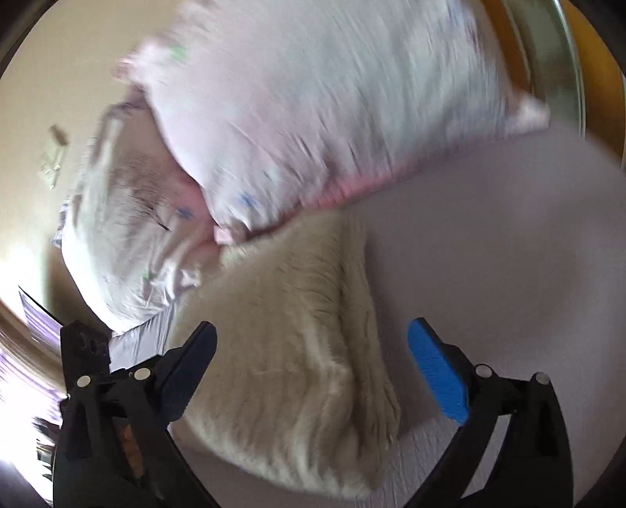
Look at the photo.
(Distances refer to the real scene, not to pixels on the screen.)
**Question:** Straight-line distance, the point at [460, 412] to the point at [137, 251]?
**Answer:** 41.8 centimetres

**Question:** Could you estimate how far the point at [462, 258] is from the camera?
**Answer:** 14.9 centimetres

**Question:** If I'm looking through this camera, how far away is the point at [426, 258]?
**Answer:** 16.7 centimetres

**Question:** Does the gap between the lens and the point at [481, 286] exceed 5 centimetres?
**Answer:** yes

